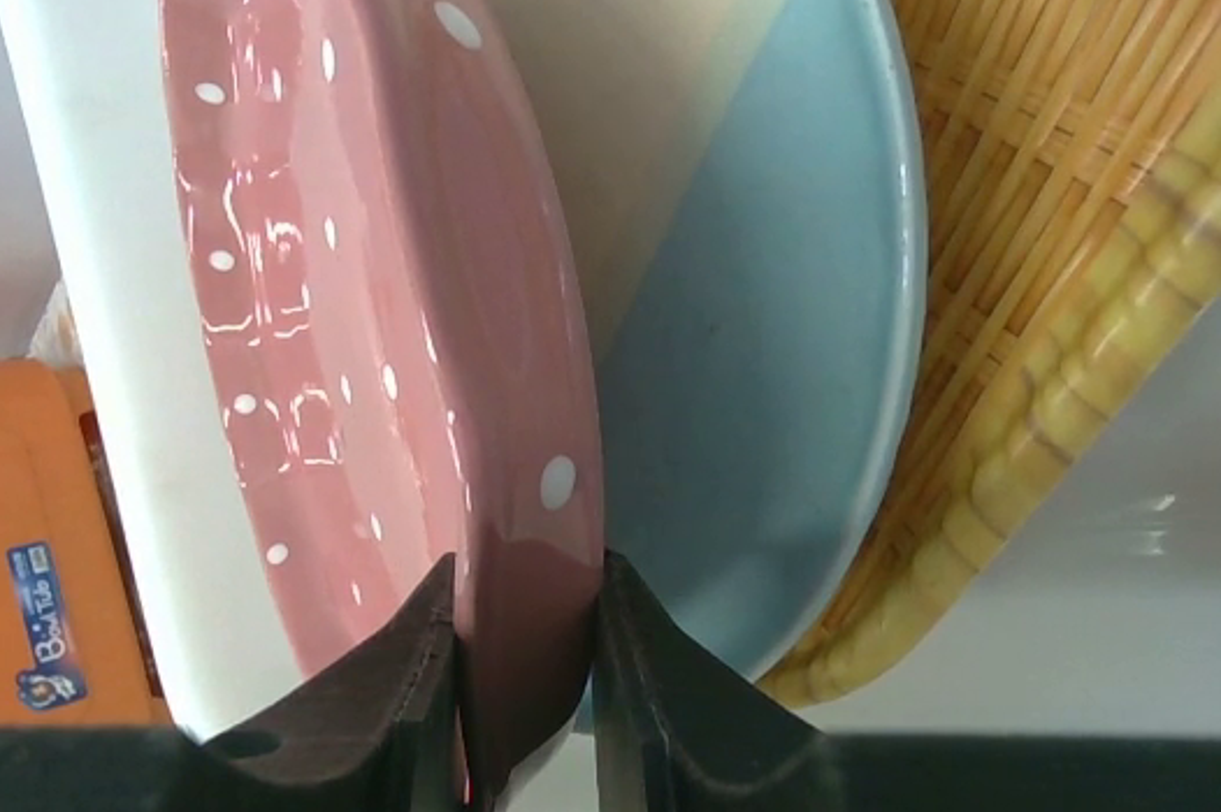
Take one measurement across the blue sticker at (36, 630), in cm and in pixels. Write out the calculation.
True size ≈ 11.7 cm
Edge pixels: (15, 549), (57, 706)
Size in the image = √((57 - 15)² + (706 - 549)²) = 163 px
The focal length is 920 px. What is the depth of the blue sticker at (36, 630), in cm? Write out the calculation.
Distance from the camera = focal length · true size / size in the image = 920 · 11.7 / 163 = 66.0 cm
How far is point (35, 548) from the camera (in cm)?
66.4
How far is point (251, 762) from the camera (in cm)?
6.7
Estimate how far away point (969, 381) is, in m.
0.141
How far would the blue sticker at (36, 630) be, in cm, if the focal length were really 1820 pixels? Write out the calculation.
Distance from the camera = focal length · true size / size in the image = 1820 · 11.7 / 163 = 130.6 cm
